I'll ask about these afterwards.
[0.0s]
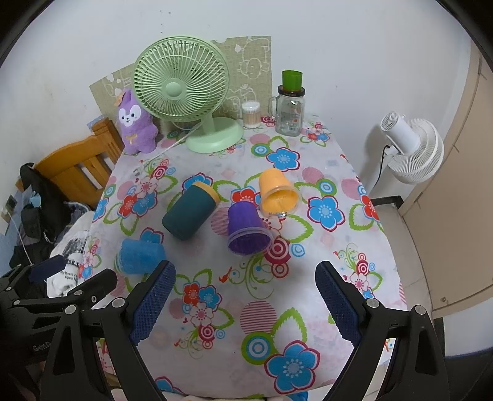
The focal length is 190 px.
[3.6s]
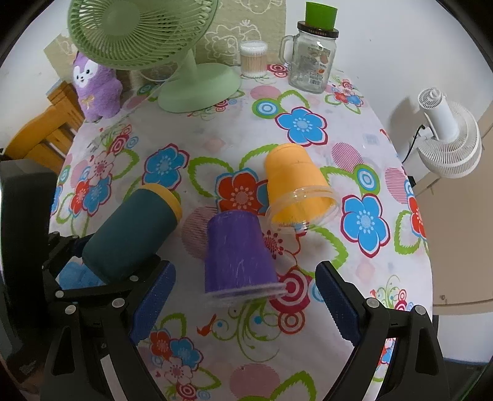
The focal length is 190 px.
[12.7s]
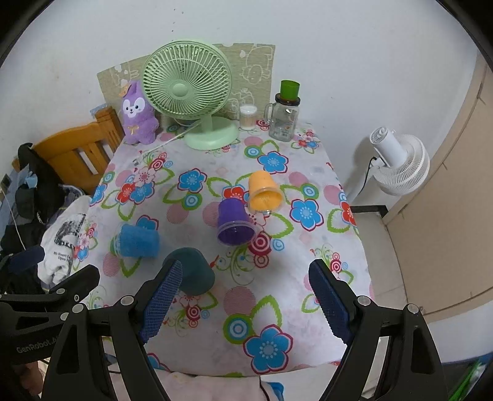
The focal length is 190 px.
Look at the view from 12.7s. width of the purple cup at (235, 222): 63 millimeters
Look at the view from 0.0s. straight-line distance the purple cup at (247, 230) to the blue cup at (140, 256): 186 millimeters
